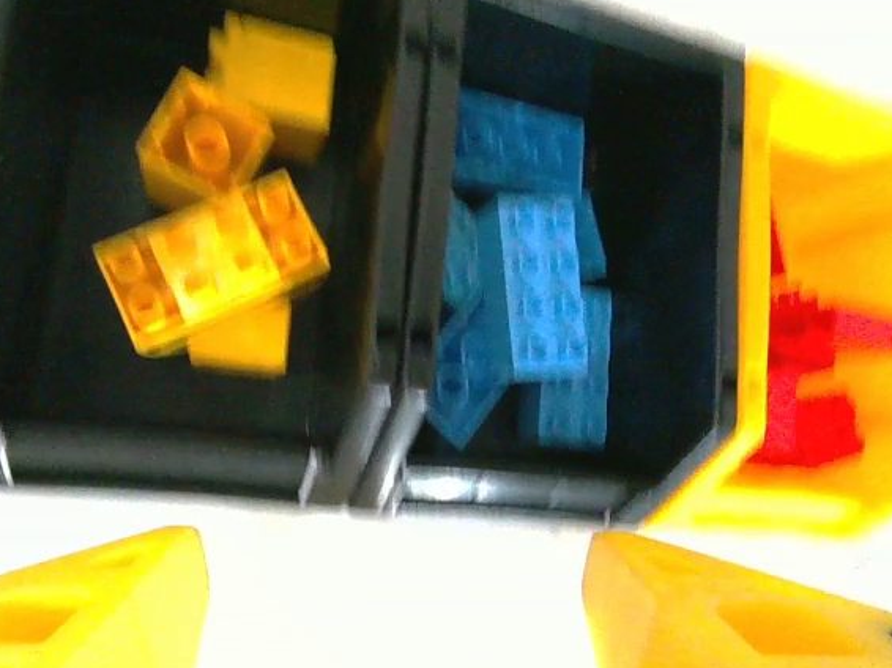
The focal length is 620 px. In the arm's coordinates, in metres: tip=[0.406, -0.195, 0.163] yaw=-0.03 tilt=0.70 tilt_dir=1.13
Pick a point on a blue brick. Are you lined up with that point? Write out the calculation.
Blue brick: at (527, 251)
Where the gripper would land if lowered straight down: (285, 496)
Gap right in the image ≈ 0.082 m
Gap up in the image ≈ 0.088 m
Image right, in the arm's axes = (cos(yaw), sin(yaw)) = (cos(-0.03), sin(-0.03)) = (1.000, -0.030)
Image up, in the arm's axes = (-sin(yaw), cos(yaw)) = (0.030, 1.000)
Move = gap right × image right + gap up × image up = 0.082 × (1.000, -0.030) + 0.088 × (0.030, 1.000) = (0.085, 0.086) m
New position = tip + move = (0.406, -0.195) + (0.085, 0.086) = (0.491, -0.109) m
Distance to move = √(0.085² + 0.086²) = 0.121 m
Lined up (within 0.02 m)? 0.121 ≥ 0.02, so no
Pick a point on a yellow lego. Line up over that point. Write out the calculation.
Yellow lego: at (205, 144)
Where the gripper would land if lowered straight down: (285, 496)
Gap right in the image ≈ -0.030 m
Gap up in the image ≈ 0.114 m
Image right, in the arm's axes = (cos(yaw), sin(yaw)) = (cos(-0.03), sin(-0.03)) = (1.000, -0.030)
Image up, in the arm's axes = (-sin(yaw), cos(yaw)) = (0.030, 1.000)
Move = gap right × image right + gap up × image up = -0.030 × (1.000, -0.030) + 0.114 × (0.030, 1.000) = (-0.027, 0.115) m
New position = tip + move = (0.406, -0.195) + (-0.027, 0.115) = (0.379, -0.080) m
Distance to move = √((-0.027)² + 0.115²) = 0.118 m
Lined up to begin with (within 0.02 m)? 0.118 ≥ 0.02, so no
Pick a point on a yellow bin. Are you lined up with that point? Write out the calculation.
Yellow bin: at (818, 145)
Where the gripper would land if lowered straight down: (285, 496)
Gap right in the image ≈ 0.228 m
Gap up in the image ≈ 0.151 m
Image right, in the arm's axes = (cos(yaw), sin(yaw)) = (cos(-0.03), sin(-0.03)) = (1.000, -0.030)
Image up, in the arm's axes = (-sin(yaw), cos(yaw)) = (0.030, 1.000)
Move = gap right × image right + gap up × image up = 0.228 × (1.000, -0.030) + 0.151 × (0.030, 1.000) = (0.233, 0.144) m
New position = tip + move = (0.406, -0.195) + (0.233, 0.144) = (0.639, -0.051) m
Distance to move = √(0.233² + 0.144²) = 0.274 m
Lined up (within 0.02 m)? 0.274 ≥ 0.02, so no
